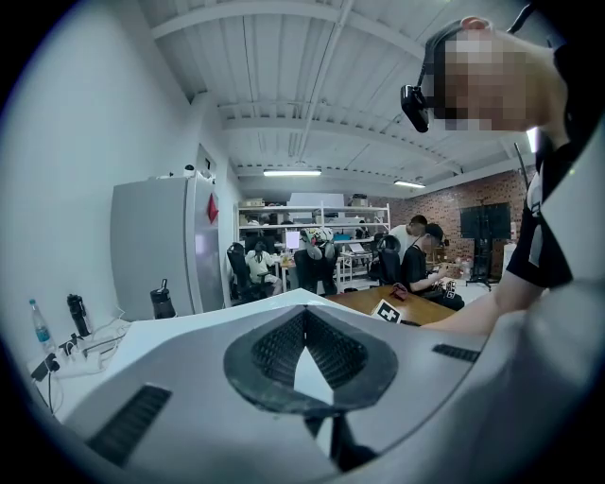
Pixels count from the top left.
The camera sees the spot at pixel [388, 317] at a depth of 0.27 meters.
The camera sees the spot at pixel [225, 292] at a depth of 1.80 meters.
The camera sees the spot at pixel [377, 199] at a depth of 4.18 meters.
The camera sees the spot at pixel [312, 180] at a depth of 3.65 meters.
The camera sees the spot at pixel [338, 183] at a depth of 3.75 meters.
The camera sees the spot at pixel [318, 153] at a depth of 2.77 meters.
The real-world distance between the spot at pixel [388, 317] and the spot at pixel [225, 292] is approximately 2.09 meters.
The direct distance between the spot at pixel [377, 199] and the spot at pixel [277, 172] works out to 3.26 meters.
